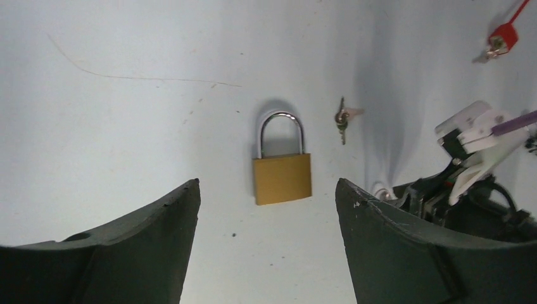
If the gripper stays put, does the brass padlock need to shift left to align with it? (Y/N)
Y.

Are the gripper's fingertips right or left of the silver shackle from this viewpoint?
left

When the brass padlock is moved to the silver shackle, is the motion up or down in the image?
up

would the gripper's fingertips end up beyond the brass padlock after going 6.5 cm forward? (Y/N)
N.

